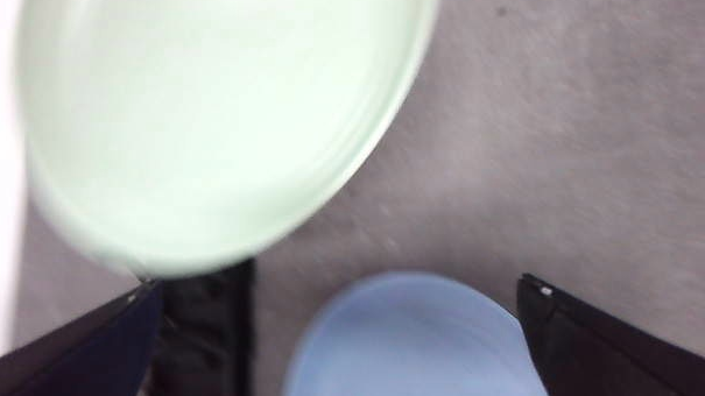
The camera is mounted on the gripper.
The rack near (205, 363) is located 3.9 cm from the end effector's fingertips.
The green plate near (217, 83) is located 14.6 cm from the end effector's fingertips.
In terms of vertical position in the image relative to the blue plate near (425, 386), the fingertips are further up.
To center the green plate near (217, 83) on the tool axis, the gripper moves 5.7 cm left and 3.2 cm up.
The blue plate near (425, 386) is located 23.3 cm from the end effector's fingertips.
